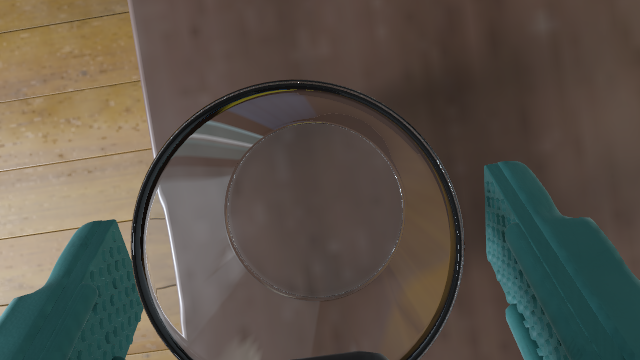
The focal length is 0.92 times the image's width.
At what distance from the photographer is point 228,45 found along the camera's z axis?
0.23 m

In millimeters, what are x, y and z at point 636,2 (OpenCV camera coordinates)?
(119, -67, 222)

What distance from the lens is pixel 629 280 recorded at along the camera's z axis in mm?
103

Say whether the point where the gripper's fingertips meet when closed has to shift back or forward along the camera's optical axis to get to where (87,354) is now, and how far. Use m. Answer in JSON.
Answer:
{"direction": "back", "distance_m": 0.030}

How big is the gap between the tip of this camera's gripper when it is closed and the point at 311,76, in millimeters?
91

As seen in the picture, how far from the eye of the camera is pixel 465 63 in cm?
22.7

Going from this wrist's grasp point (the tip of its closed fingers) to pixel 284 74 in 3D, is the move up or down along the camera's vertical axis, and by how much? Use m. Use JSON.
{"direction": "up", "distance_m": 0.056}

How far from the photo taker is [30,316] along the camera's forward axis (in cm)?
11.9

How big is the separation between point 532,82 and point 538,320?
0.13 meters

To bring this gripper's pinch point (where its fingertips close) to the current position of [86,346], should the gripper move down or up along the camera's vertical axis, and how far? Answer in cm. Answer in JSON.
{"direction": "down", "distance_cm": 2.1}

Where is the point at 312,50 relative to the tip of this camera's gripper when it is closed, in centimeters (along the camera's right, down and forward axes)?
(0.1, -6.5, 7.2)

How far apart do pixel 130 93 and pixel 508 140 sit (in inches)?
36.20

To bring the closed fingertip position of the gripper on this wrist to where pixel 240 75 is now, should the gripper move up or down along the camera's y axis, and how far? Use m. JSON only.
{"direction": "up", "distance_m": 0.056}

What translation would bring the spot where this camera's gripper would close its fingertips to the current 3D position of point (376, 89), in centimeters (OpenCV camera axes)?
(2.6, -5.0, 7.1)

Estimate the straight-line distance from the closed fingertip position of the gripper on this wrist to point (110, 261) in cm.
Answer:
4.9

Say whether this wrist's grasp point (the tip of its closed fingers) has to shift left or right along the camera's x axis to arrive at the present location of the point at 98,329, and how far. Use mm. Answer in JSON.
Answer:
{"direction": "left", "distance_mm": 46}

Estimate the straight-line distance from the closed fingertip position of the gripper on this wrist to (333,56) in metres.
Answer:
0.10

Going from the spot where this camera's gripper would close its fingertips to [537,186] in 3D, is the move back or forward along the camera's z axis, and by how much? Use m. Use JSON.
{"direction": "back", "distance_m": 0.023}

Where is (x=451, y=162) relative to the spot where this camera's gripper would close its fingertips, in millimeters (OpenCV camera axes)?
(55, -22, 71)

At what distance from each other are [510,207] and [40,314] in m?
0.10
